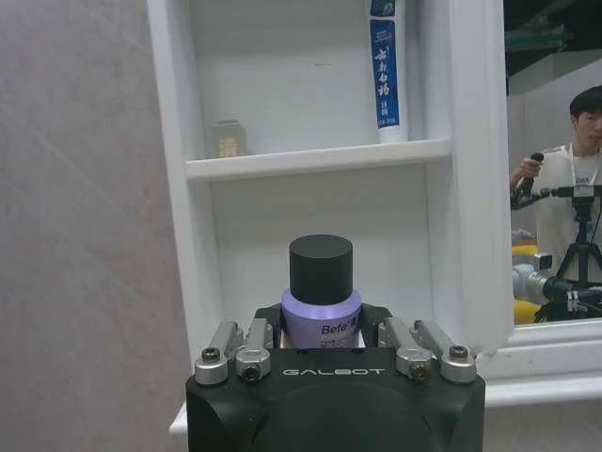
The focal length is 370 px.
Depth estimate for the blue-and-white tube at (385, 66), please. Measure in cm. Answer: 35.3 centimetres.
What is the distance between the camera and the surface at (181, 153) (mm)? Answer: 316 millimetres.
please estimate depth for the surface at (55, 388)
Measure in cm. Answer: 44.6 centimetres.
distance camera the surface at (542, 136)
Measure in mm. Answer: 340 millimetres.
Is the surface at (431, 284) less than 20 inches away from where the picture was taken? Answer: Yes.
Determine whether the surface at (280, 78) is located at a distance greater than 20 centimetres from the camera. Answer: Yes.
